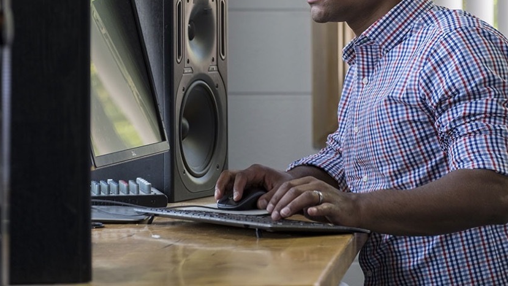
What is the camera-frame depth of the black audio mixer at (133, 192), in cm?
272.2
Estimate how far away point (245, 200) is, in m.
2.65
